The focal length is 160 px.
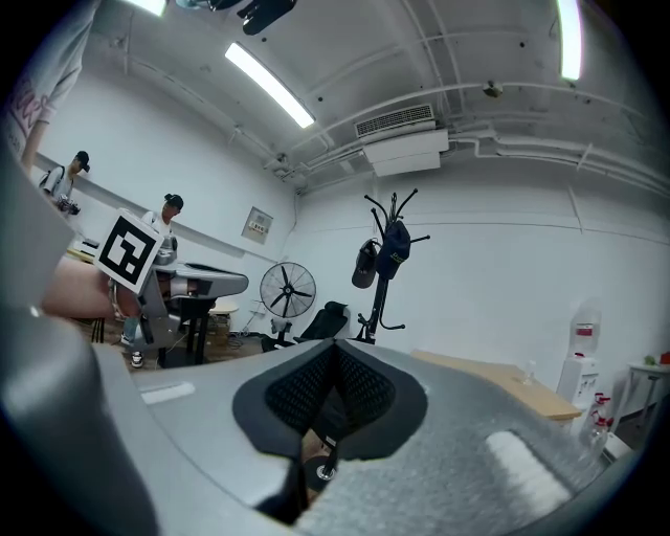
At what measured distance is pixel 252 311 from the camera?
2.48 meters

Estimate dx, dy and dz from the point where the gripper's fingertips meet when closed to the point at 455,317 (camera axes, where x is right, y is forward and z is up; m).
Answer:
(1.144, 1.126, -0.473)

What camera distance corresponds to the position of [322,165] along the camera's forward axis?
2299mm

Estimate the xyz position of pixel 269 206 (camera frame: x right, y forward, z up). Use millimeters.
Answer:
(-1169, 2602, 984)

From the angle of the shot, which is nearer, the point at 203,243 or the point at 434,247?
the point at 434,247

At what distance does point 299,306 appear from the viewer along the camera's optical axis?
2116 mm

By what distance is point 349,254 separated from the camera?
210.9 centimetres

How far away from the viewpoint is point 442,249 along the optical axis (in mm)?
1482

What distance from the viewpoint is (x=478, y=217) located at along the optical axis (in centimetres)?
132.1

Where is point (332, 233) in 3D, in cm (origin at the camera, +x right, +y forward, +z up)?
(-4.6, 238.9, 43.2)

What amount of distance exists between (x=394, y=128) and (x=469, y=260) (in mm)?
1565

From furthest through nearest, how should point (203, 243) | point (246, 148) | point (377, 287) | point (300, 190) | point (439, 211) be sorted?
point (300, 190), point (246, 148), point (203, 243), point (439, 211), point (377, 287)

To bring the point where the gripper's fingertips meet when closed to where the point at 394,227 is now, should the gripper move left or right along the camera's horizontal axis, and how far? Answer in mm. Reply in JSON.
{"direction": "right", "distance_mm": 282}

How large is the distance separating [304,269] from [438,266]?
1656 millimetres

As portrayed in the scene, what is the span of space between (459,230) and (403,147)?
1.11 m

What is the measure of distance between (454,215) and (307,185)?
2.57 meters

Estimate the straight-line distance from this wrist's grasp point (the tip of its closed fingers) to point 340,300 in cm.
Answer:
191.4

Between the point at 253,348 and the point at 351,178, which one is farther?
the point at 351,178

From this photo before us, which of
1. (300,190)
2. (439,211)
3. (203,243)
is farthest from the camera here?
(300,190)

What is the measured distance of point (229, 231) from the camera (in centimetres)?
211.0

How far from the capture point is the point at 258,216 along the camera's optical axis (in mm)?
2458

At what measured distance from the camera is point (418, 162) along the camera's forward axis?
5.220 feet

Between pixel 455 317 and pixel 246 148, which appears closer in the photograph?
pixel 455 317

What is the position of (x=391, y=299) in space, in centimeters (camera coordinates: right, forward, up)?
(60.8, 164.4, -41.4)

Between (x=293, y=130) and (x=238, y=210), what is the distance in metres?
1.46

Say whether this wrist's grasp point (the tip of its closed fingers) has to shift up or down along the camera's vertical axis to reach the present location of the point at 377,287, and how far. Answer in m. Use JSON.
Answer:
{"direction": "down", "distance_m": 0.066}

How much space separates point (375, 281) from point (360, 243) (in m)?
0.56
